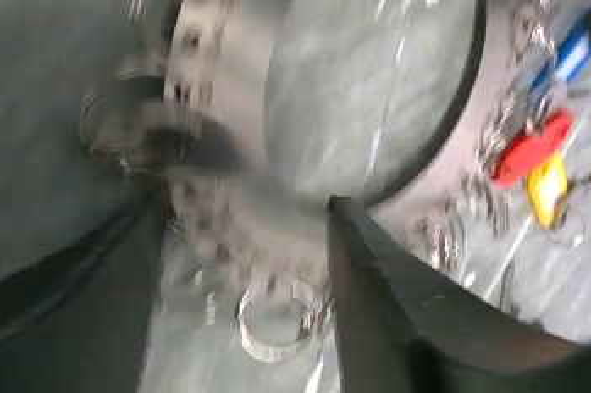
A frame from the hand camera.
Must the jaws be moved left so they line up with the red-tagged key at (530, 148)? Write 1 for yes and 0 for no.
0
In this image, how far are the gripper's fingertips from the yellow-tagged key at (546, 185)? Tell me briefly.
About 18.4 cm straight-line.
How far past the fingertips, in the pointing direction, is the red-tagged key at (530, 148)? Tell me briefly.
Around 7.4 cm forward.
